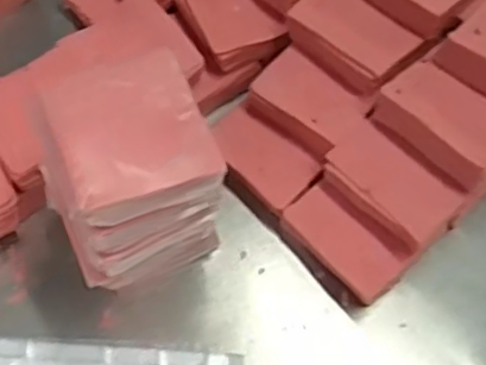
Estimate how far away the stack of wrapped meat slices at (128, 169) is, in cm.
46.1
